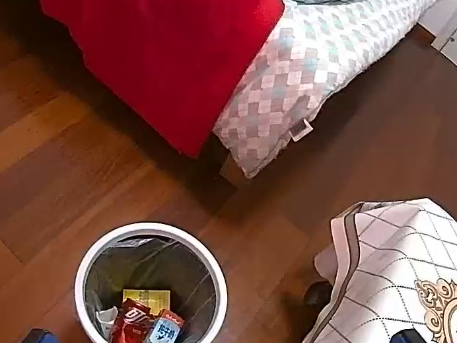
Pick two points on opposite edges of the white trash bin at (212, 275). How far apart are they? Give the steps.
Physical size ≈ 24.5 cm
Edges: (73, 296), (227, 296)
Apparent size = 227 − 73 = 154 px
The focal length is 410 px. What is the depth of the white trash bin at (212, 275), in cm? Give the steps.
Distance = focal length × physical size ÷ apparent size = 410 × 24.5 ÷ 154 = 65.2 cm
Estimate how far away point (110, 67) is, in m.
1.007
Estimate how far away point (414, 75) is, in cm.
193.1
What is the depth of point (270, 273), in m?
1.020
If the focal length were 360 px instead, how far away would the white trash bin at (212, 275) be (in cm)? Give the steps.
Distance = focal length × physical size ÷ apparent size = 360 × 24.5 ÷ 154 = 57.3 cm
